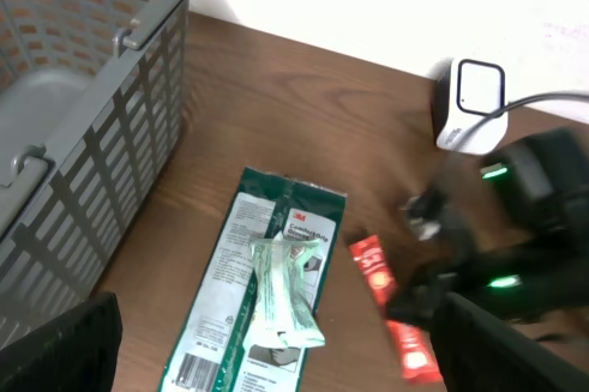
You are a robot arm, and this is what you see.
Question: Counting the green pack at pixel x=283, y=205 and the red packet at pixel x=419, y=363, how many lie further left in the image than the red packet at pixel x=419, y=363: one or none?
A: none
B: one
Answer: B: one

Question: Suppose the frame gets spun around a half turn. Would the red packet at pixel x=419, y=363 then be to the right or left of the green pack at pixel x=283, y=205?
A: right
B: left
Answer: B: left

